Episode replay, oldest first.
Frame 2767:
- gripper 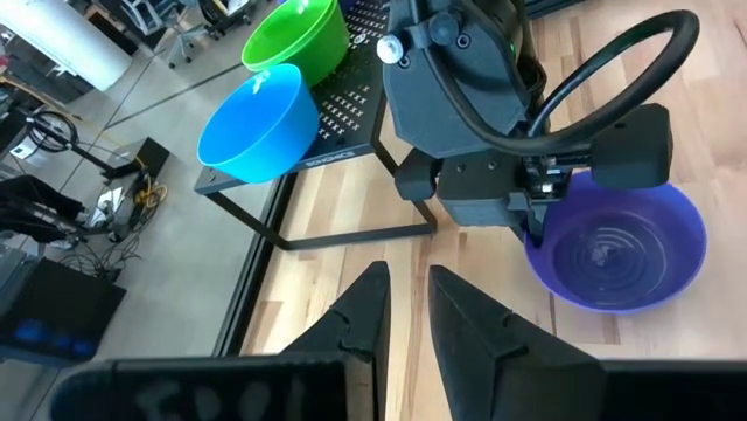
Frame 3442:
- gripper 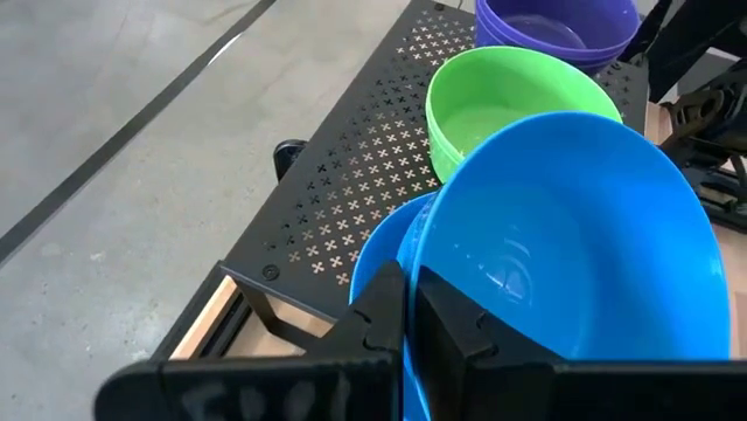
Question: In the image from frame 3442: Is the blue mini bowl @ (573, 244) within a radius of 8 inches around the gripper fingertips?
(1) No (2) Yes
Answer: (2)

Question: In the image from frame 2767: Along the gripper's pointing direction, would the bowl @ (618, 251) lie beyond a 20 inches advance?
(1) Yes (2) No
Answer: (2)

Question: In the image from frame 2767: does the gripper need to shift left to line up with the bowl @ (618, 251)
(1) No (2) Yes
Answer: (1)

